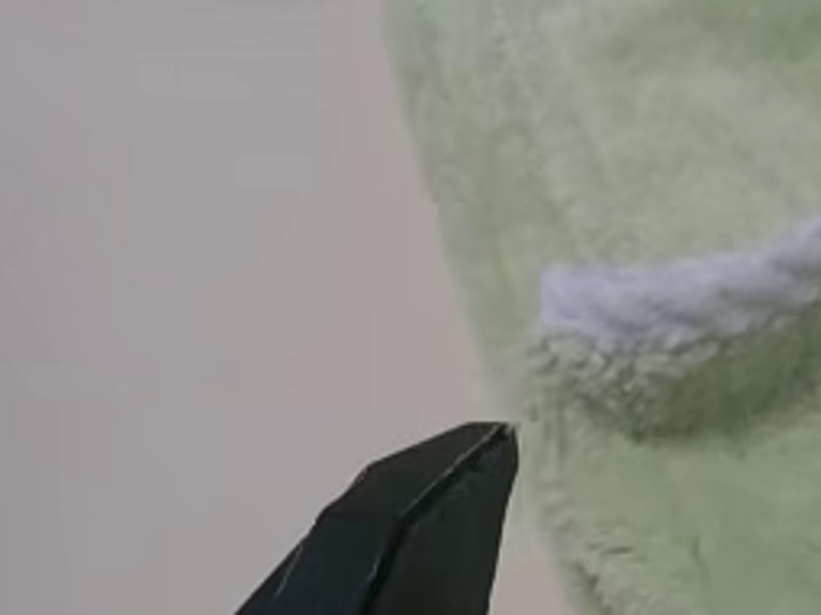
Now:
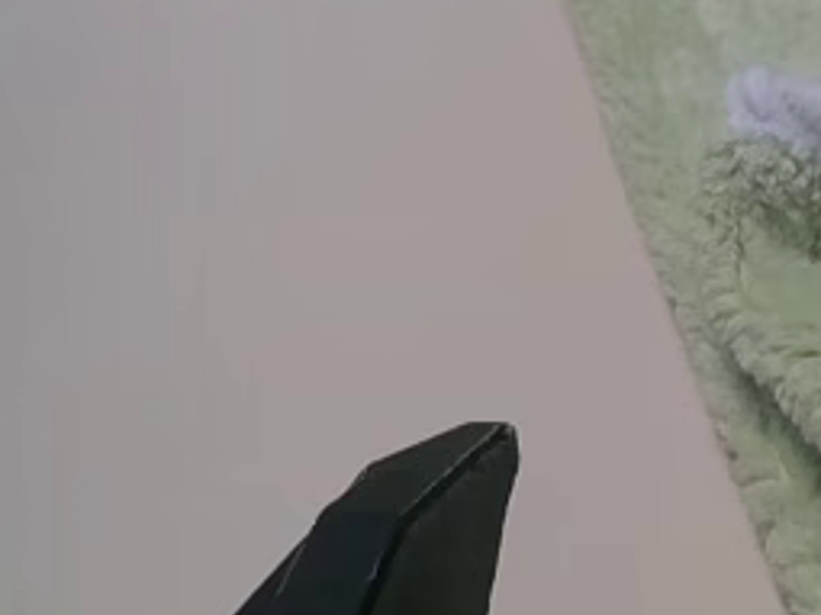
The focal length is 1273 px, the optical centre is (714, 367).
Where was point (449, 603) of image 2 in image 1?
on the gripper
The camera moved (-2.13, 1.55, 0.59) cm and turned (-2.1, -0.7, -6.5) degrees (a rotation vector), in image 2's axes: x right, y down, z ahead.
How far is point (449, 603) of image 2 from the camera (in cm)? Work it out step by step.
Match in image 1: it moves with the camera, so can't triangulate
Estimated depth ≈ 10.7 cm
